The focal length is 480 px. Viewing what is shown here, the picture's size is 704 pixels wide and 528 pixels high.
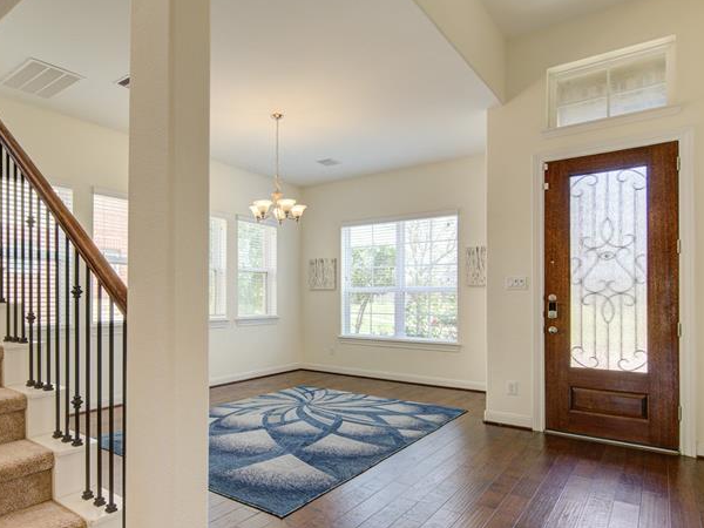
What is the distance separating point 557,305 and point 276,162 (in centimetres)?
366

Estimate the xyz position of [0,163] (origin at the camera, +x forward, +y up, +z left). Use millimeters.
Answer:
(2423, 565, 1977)

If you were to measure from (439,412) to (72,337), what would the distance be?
11.7ft

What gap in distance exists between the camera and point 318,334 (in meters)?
7.28

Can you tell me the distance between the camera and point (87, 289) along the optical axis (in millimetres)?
1666

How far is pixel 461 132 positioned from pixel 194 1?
4.37 meters

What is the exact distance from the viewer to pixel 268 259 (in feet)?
22.7

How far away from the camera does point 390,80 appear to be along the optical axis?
415cm

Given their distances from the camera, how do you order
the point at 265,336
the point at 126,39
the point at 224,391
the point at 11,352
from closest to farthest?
the point at 11,352 < the point at 126,39 < the point at 224,391 < the point at 265,336

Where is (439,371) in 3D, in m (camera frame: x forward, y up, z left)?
(6.35, -1.39, -1.03)

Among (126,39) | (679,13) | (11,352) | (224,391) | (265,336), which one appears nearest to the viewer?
(11,352)

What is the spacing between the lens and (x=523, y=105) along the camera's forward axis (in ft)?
15.3

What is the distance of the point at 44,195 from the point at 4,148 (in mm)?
718

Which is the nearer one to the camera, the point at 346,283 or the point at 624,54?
the point at 624,54

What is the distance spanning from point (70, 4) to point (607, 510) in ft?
14.0

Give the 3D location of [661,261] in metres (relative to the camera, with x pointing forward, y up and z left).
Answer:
(4.05, 0.00, -2.21)

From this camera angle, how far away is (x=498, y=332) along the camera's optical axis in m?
4.59

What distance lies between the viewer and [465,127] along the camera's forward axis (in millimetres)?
5368

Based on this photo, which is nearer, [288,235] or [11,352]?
[11,352]

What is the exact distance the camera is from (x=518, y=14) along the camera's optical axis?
436cm

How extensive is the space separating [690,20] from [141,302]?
4.48 m

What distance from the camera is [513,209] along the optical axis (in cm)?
460

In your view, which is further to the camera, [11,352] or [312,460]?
[312,460]
